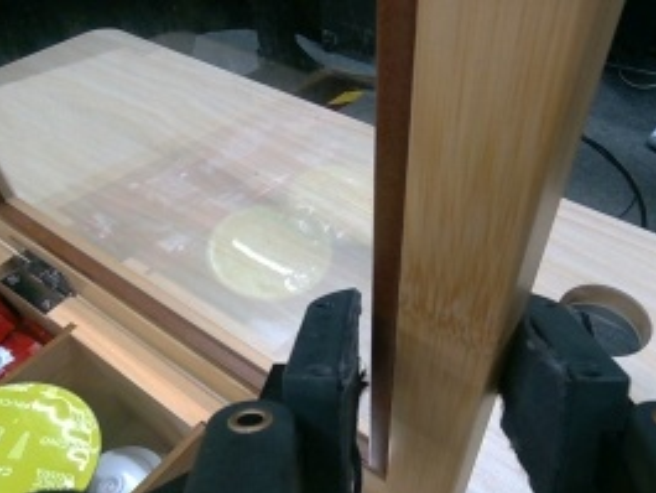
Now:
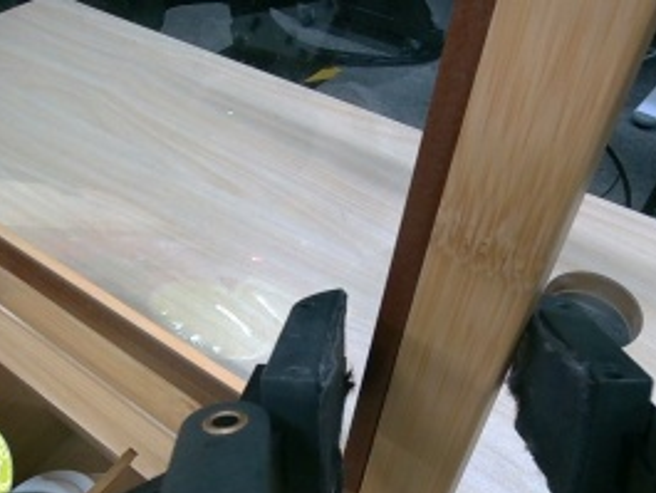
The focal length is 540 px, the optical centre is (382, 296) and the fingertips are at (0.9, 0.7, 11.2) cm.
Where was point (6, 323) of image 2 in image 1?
[91, 315]
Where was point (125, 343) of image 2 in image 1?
[182, 337]
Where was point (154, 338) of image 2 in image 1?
[207, 333]
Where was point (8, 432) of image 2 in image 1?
[96, 405]
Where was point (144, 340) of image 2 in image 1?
[199, 335]
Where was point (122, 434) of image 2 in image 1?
[194, 410]
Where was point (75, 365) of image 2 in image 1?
[153, 350]
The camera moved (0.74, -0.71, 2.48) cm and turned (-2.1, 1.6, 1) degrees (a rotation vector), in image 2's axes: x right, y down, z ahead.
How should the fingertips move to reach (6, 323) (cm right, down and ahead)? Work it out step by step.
In image 1: (91, 315)
Lens distortion: small
Without the rotation = (91, 315) rotated by (2.1, -1.6, -1) degrees = (72, 301)
Shift in x = 72 - 6 = 66 px
Pixels from centre = 72 - 382 = -310 px
Depth = (focal length × move right - pixels from centre × move ahead) / shift = (540 × 0.74 - (-310) × 2.48) / 66 = (399.6 - (-768.8)) / 66 = 1168.4 / 66 = 17.7 cm
Right of the camera ≈ -12.5 cm
Down from the camera ≈ 0.9 cm
Offset = (right, down, depth) - fingertips = (-12.5, 0.9, 17.7) - (0.9, 0.7, 11.2) = (-13.4, 0.2, 6.5) cm
Would closing now pinch that exact spot? no
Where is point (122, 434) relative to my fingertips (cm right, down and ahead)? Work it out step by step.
In image 1: (194, 410)
Lens distortion: small
Without the rotation = (194, 410) rotated by (2.1, -1.6, -1) degrees = (180, 394)
Shift in x = 180 - 122 = 58 px
Pixels from centre = 180 - 382 = -202 px
Depth = (focal length × move right - pixels from centre × move ahead) / shift = (540 × 0.74 - (-202) × 2.48) / 58 = (399.6 - (-500.96)) / 58 = 900.56 / 58 = 15.5 cm
Right of the camera = (x - centre x) × depth / focal length = (122 - 382) × 15.5 / 540 = -7.5 cm
Down from the camera = (y - centre y) × depth / focal length = (434 - 296) × 15.5 / 540 = 4.0 cm
Offset = (right, down, depth) - fingertips = (-7.5, 4.0, 15.5) - (0.9, 0.7, 11.2) = (-8.4, 3.3, 4.3) cm
Would closing now pinch that exact spot? no
